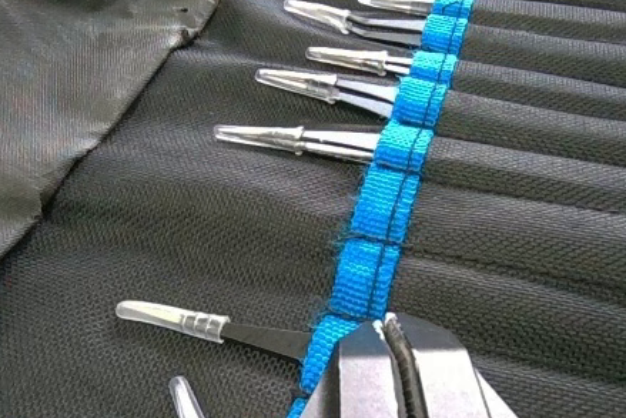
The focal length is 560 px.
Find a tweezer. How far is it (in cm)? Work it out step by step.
Position in the image: (390, 30)
Edge pixels: (292, 14), (421, 33)
Apparent span = √((421 − 292)² + (33 − 14)²) = 130 px
Real span ≈ 4.4 cm
Depth = focal length × real span / apparent span = 560 × 4.4 / 130 = 19.0 cm
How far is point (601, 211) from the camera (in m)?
0.13
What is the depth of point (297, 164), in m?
0.14
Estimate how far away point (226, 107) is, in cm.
16.4
